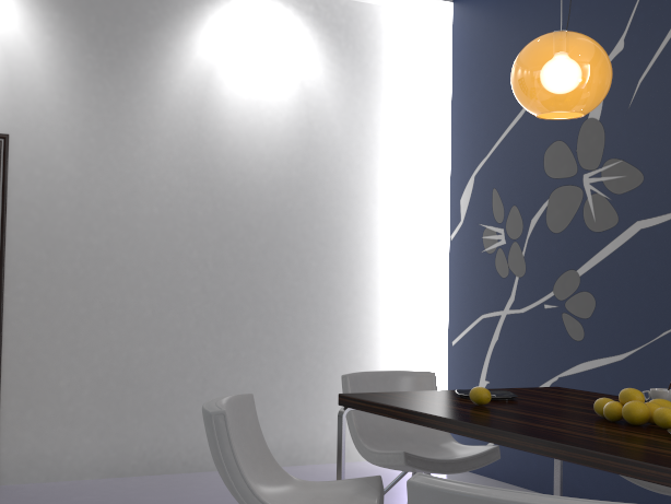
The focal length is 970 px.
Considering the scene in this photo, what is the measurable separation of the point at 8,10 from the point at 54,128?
0.74 m

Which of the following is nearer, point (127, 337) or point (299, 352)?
point (127, 337)

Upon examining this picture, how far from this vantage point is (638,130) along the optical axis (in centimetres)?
534

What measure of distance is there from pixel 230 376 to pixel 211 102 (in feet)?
5.86

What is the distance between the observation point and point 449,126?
717 cm

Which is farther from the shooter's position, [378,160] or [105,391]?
[378,160]

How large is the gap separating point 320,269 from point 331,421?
3.41 ft

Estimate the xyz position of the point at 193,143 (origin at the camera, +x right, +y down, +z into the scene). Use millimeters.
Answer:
(-909, -695, 6172)

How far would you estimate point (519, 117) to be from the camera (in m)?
6.19

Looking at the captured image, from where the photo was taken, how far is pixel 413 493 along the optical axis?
212cm

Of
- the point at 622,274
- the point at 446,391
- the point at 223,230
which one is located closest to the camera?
the point at 446,391

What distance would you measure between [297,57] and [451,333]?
216 cm

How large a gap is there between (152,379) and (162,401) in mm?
155

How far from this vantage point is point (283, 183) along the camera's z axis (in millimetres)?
6486

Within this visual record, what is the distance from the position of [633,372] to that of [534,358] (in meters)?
0.77

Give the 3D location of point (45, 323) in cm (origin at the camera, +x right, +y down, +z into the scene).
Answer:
(-173, 43, 568)

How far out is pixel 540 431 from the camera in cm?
302

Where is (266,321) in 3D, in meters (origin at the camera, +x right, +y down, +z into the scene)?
(-0.46, 0.46, 6.40)

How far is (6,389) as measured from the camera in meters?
5.56

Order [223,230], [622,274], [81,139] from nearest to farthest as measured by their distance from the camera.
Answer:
[622,274]
[81,139]
[223,230]

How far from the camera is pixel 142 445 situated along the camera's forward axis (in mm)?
5966

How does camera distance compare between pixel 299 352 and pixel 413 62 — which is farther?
pixel 413 62

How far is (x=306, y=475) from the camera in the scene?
6195 millimetres
